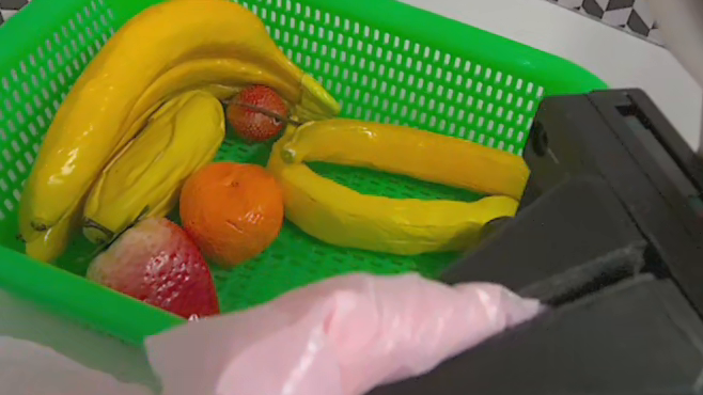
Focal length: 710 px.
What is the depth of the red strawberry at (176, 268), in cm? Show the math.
Physical span ~ 5.5 cm
Edges: (113, 243), (214, 284)
Span in pixels = sqrt((214 - 113)**2 + (284 - 243)**2) = 109 px
Depth = focal length * physical span / span in pixels = 710 * 5.5 / 109 = 35.8 cm
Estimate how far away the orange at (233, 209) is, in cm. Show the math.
Physical span ~ 5.7 cm
Edges: (202, 167), (264, 249)
Span in pixels = sqrt((264 - 202)**2 + (249 - 167)**2) = 103 px
Depth = focal length * physical span / span in pixels = 710 * 5.7 / 103 = 39.3 cm
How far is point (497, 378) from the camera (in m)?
0.110
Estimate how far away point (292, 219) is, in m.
0.451
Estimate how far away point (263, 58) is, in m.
0.465
